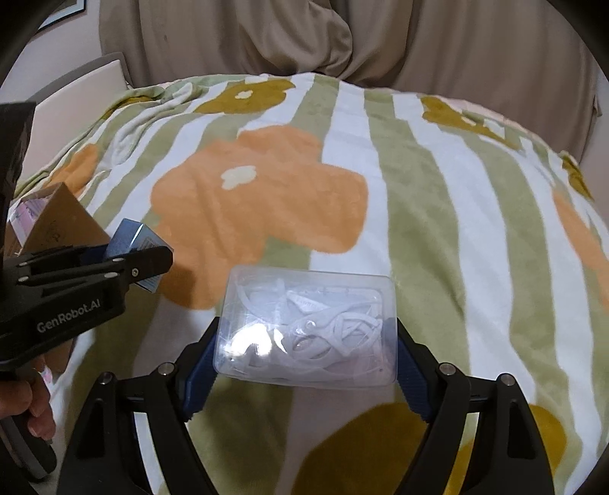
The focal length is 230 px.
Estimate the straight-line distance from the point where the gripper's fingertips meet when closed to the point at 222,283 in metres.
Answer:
0.08

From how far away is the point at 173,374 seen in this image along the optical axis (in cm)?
6.4

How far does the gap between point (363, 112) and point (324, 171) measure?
0.883 feet

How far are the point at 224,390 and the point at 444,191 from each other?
26.3 centimetres

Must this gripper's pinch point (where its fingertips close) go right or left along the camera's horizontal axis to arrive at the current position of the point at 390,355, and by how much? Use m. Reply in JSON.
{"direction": "right", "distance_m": 0.039}

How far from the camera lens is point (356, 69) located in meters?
0.54

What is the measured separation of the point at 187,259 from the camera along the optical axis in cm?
19.1

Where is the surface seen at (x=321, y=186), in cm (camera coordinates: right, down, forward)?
(1.8, -7.2, 22.3)

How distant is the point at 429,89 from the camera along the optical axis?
0.59 meters

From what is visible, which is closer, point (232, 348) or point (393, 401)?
point (232, 348)

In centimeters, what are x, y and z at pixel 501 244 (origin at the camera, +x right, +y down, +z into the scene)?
(19.8, -1.5, 17.1)

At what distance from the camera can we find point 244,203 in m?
0.21

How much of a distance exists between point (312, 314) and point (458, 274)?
14.5 cm

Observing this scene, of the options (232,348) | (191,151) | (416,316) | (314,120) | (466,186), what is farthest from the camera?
(314,120)

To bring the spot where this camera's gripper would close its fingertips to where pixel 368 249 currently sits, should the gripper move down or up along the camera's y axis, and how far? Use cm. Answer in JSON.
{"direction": "up", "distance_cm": 4.5}

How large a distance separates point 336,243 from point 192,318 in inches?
5.22

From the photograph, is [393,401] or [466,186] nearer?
[393,401]

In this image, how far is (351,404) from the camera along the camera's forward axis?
0.419 feet

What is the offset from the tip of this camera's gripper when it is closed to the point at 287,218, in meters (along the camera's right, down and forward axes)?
(-0.015, -0.073, 0.075)

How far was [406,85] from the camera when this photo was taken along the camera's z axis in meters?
0.60

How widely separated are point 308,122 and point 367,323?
0.36m

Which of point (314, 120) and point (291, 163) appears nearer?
point (291, 163)

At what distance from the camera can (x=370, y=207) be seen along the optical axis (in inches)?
8.06

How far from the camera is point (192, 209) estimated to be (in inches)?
8.54

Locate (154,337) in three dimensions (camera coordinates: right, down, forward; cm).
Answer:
(-12.4, 6.5, 15.8)

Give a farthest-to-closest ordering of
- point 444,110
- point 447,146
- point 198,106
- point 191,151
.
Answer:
point 198,106 > point 444,110 > point 191,151 > point 447,146

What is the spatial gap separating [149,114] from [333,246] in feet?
1.97
